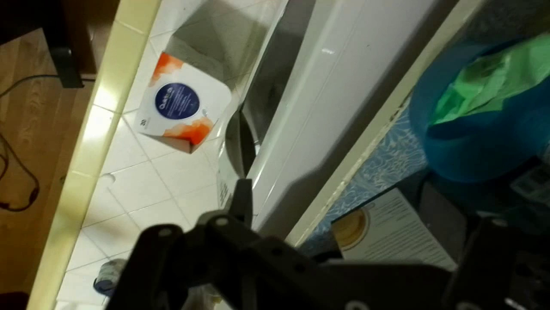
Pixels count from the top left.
please estimate depth for the surface at (380, 293)
approximately 8.4 centimeters
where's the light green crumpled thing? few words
in the blue container
How far is it from the teal-blue container located at (477, 147) over to the surface at (33, 296)?
approximately 98.5 centimeters
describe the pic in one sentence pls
A sideways view past a dark gripper shows a tiled counter with a white and orange box, a white sink edge, and a blue container with something light green in it.
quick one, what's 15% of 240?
15% of 240 is 36.
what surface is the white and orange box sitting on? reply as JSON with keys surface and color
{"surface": "tiled counter", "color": "white"}
